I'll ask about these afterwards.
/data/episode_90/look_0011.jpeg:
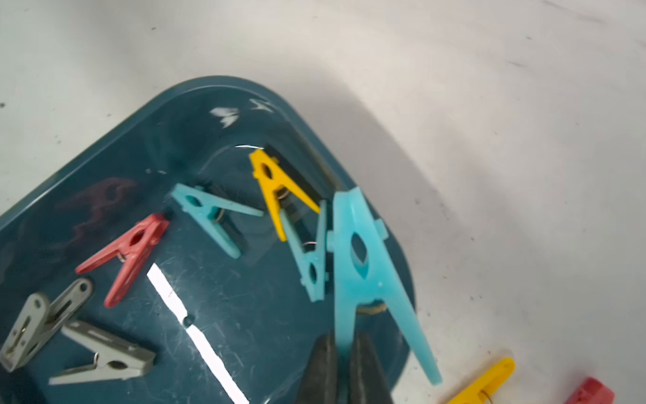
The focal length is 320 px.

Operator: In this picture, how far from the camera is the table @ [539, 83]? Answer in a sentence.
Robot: The table @ [539, 83] sits about 8.1in away.
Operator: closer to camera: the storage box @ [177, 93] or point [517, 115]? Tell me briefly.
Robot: The storage box @ [177, 93], by the look of it.
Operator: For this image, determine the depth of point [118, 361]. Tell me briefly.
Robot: Roughly 7.9in from the viewpoint.
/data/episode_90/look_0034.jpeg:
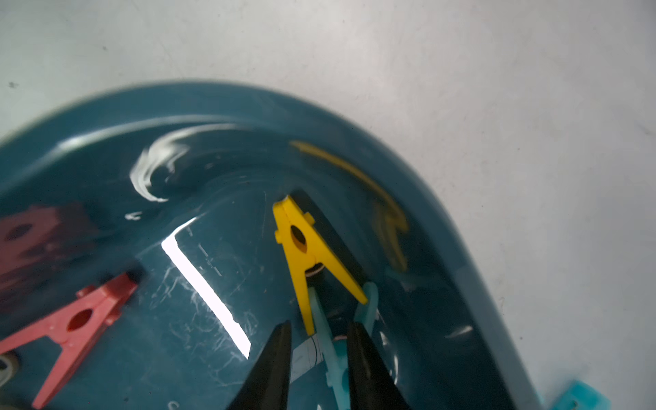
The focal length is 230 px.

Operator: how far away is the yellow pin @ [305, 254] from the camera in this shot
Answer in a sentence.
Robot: It's about 3.9in away.
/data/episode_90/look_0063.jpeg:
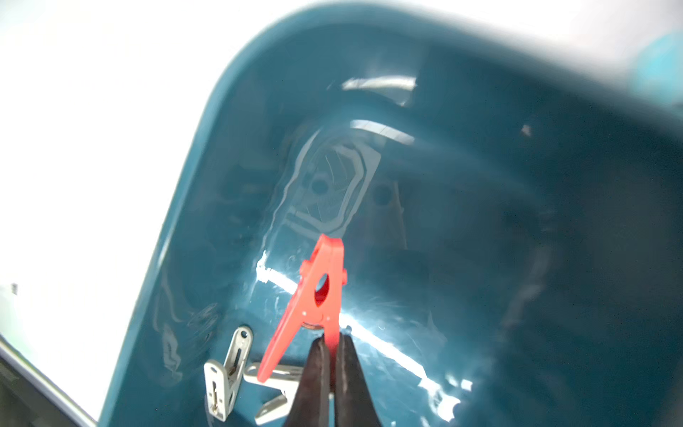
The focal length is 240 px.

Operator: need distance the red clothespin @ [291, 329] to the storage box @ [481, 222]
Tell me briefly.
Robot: Best guess: 3.9in.
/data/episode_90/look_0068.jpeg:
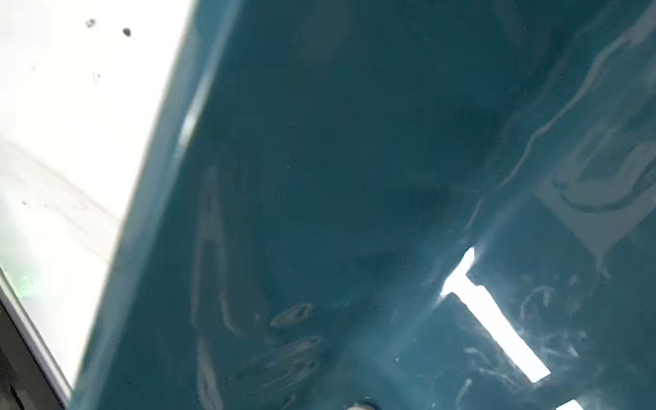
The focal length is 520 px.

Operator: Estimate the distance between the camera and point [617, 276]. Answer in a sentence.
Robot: It's about 3.3in away.
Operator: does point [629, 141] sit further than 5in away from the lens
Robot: no
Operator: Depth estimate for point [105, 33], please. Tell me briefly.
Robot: 7.3in, roughly.
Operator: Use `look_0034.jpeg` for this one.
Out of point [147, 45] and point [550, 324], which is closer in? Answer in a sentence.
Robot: That would be point [147, 45].
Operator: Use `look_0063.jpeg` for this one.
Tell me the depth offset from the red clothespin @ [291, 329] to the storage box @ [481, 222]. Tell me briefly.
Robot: Something like 1.1in.
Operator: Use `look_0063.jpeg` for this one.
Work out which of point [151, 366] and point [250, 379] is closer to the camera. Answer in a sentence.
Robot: Point [151, 366] is closer.
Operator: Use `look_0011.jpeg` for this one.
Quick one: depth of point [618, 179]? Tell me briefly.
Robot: About 7.8in.
